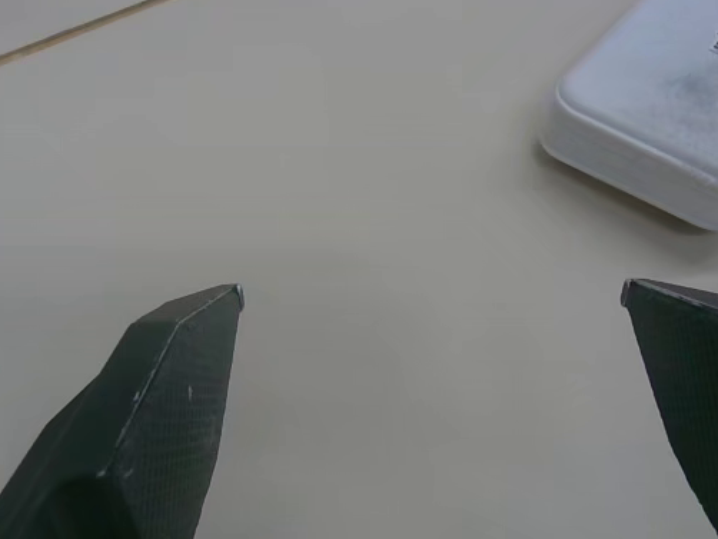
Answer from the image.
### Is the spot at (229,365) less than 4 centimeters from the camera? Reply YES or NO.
NO

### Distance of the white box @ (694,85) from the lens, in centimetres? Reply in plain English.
Close to 19.6 centimeters.

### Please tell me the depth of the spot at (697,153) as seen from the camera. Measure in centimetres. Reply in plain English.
Depth: 17.9 centimeters.

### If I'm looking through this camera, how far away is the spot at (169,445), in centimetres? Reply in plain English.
Estimated at 6.7 centimeters.

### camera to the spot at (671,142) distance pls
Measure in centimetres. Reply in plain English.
Depth: 18.2 centimeters.

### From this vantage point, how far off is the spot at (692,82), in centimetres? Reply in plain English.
That's 19.7 centimeters.

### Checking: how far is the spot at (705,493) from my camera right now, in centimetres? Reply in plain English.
7.5 centimeters from the camera.

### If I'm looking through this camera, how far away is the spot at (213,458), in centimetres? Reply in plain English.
Close to 8.3 centimeters.

